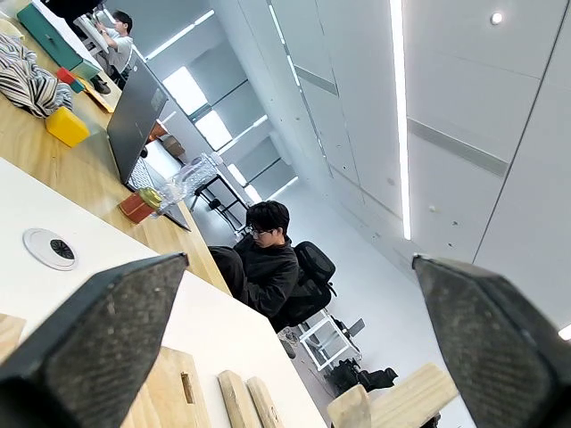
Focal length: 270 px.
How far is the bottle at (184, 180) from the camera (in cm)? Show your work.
Real span: about 6.0 cm
Opposite edges: (178, 172), (192, 191)
Span in the image = sqrt((192 - 178)^2 + (191 - 172)^2) = 24 px
Distance = focal length * real span / span in the image = 270 * 6.0 / 24 = 67.5 cm
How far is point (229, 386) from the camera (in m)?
0.38
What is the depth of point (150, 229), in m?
0.60
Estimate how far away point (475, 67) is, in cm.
171.9
